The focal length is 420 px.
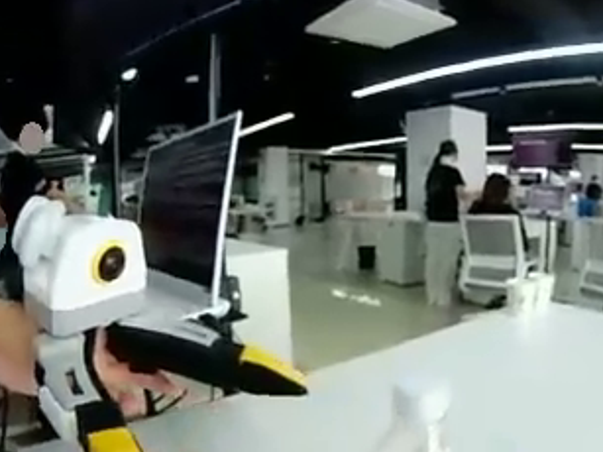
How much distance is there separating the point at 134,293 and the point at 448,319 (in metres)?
3.247

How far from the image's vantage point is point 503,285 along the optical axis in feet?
8.110

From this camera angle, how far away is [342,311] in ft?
11.704

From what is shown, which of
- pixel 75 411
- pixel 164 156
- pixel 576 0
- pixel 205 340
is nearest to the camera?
pixel 75 411

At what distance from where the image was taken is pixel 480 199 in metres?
2.721

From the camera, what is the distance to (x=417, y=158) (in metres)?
5.405

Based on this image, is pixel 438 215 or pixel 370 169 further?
pixel 370 169

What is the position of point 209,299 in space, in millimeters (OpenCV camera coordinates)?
(-115, 88, 499)

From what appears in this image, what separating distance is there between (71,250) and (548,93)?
5.968m

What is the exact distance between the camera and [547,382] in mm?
517

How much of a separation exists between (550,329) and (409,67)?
4622 mm

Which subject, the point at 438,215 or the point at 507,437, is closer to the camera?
the point at 507,437

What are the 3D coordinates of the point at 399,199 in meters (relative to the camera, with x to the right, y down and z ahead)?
(1.304, -0.370, 5.438)

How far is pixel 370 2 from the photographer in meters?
2.832

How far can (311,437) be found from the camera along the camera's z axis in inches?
17.72

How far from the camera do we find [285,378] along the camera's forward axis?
24.5 centimetres

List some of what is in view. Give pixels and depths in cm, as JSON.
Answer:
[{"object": "large dark monitor", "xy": [189, 211], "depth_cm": 57.6}]

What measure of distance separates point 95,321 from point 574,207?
11.632 ft
